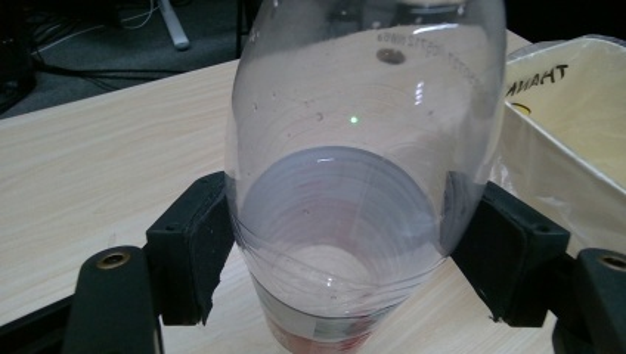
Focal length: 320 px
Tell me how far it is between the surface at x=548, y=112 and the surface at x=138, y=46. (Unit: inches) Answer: approx. 69.6 inches
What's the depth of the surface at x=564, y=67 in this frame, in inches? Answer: approx. 10.9 inches
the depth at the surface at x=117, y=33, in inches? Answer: approx. 64.2 inches
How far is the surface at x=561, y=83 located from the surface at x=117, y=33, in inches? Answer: approx. 76.2 inches
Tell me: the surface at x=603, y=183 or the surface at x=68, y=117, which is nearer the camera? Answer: the surface at x=603, y=183
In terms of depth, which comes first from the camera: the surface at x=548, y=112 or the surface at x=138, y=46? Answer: the surface at x=548, y=112
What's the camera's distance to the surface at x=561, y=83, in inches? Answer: approx. 11.3 inches
